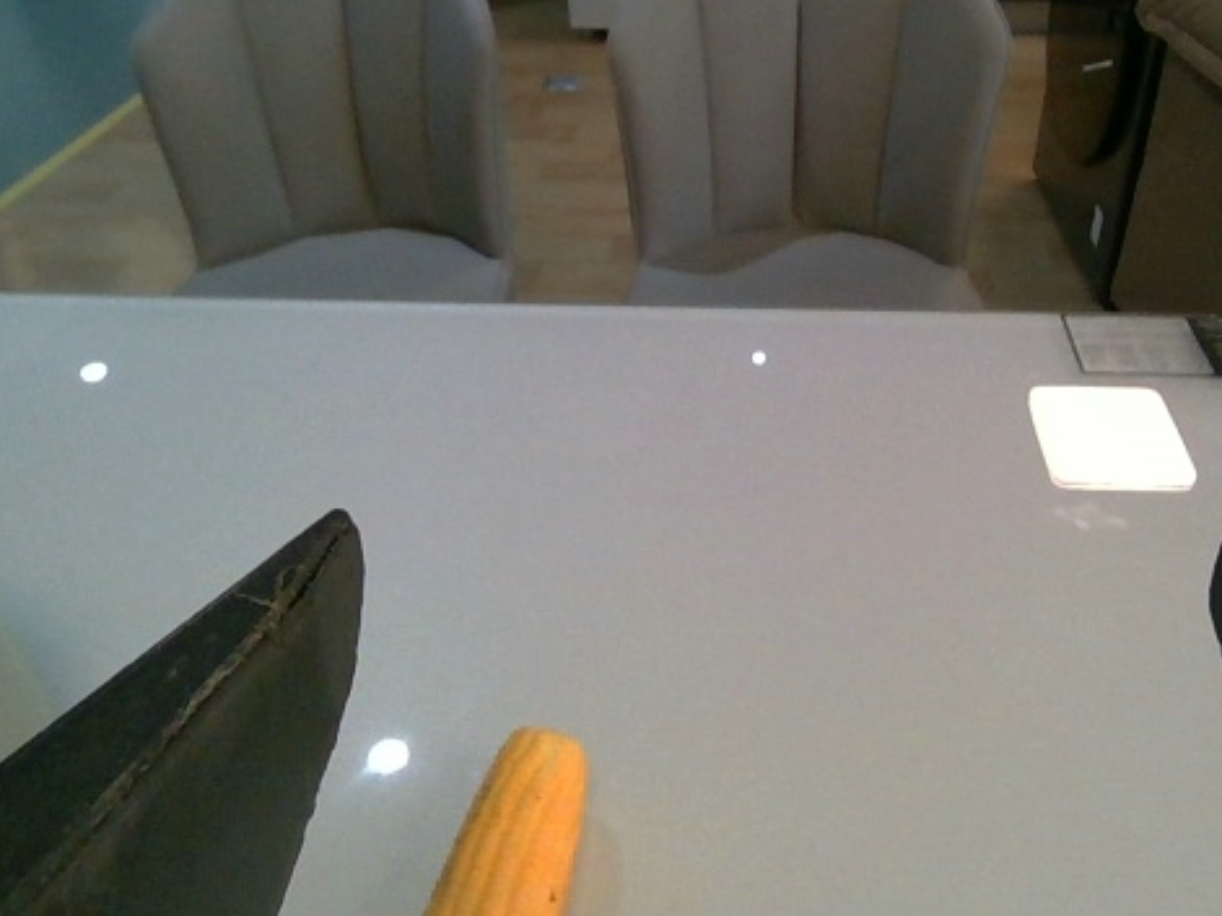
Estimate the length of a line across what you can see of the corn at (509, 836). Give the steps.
Real size ≈ 4.4 cm
Opposite edges: (463, 826), (577, 852)
Apparent size = √((577 − 463)² + (852 − 826)²) = 117 px
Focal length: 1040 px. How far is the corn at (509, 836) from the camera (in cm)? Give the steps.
Depth = focal length × real size ÷ apparent size = 1040 × 4.4 ÷ 117 = 39.1 cm
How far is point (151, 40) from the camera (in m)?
1.180
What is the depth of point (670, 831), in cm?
43.2
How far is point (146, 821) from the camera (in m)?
0.067
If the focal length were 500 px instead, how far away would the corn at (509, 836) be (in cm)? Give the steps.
Depth = focal length × real size ÷ apparent size = 500 × 4.4 ÷ 117 = 18.8 cm
